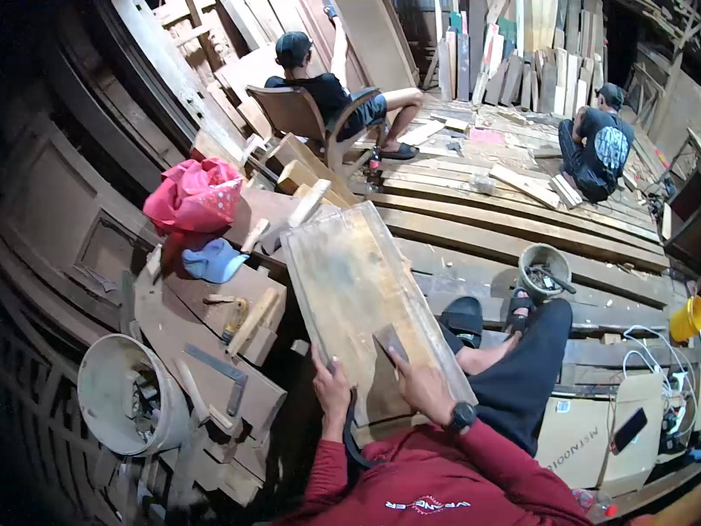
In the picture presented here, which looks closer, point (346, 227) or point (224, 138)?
point (346, 227)

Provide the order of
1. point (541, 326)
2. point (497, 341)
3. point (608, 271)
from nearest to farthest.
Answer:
point (541, 326)
point (497, 341)
point (608, 271)

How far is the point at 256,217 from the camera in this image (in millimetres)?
864

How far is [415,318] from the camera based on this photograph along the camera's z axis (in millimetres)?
585

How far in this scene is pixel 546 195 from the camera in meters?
1.377

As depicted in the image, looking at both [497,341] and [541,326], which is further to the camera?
[497,341]

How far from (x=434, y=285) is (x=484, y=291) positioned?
280 mm

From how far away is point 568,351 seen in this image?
65.0cm

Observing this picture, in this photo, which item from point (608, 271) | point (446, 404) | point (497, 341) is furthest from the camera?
point (608, 271)

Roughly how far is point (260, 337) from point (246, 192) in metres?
0.620

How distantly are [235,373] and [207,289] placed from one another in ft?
0.932

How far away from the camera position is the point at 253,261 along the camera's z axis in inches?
31.58

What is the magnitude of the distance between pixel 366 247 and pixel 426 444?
0.476 m

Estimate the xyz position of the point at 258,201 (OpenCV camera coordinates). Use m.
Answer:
(-0.334, -0.220, 0.913)

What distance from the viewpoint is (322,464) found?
40.8 centimetres

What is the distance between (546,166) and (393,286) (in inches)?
82.76

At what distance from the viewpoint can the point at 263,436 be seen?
0.676m

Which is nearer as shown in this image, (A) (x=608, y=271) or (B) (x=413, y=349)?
(B) (x=413, y=349)

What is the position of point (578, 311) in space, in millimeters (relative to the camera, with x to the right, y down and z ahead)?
(1238, 280, 1063)

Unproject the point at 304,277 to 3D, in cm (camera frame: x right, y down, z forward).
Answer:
(-11.2, 3.5, 65.5)

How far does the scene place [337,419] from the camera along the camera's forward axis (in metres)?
0.474

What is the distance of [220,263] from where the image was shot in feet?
2.509

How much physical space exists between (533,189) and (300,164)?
145.8cm
